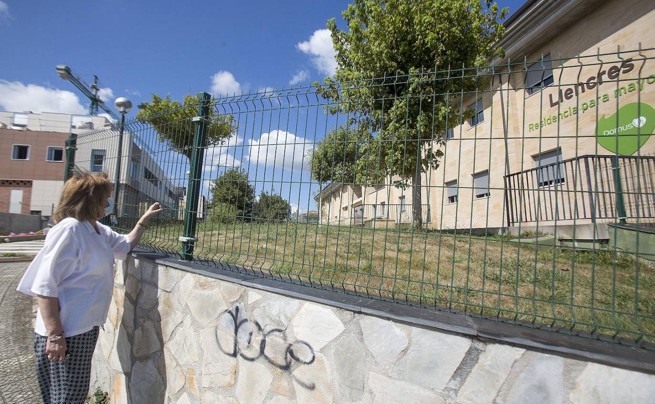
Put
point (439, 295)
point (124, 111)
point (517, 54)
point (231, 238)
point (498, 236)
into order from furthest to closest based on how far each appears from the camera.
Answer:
point (517, 54), point (124, 111), point (498, 236), point (231, 238), point (439, 295)

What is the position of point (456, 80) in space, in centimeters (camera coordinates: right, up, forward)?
(336, 316, 814)

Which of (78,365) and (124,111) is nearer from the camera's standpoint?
(78,365)

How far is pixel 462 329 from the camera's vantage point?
1.59 m

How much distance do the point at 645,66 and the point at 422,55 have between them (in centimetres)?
537

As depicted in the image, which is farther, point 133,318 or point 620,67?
point 133,318

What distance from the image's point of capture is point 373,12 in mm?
9164

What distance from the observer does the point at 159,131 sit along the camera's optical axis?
344 cm

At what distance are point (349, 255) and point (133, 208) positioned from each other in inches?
105

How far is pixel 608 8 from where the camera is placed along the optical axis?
8648mm

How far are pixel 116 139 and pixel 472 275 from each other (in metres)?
4.84

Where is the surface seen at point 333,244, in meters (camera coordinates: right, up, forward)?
(0.08, -0.60, 4.38)

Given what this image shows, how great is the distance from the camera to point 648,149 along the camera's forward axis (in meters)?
4.42

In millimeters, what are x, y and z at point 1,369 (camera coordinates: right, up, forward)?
(-3356, -1720, 3223)

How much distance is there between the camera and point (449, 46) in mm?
8805

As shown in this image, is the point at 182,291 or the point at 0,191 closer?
the point at 182,291

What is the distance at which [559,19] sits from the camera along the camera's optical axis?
9695 millimetres

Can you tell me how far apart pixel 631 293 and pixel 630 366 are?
2245 millimetres

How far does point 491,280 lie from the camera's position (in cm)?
340

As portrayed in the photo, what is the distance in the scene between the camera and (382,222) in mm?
3188

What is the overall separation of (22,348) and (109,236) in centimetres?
238

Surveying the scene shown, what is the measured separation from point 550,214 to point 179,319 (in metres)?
8.60

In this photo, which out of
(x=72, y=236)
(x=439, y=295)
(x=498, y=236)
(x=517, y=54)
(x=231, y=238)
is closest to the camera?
(x=72, y=236)
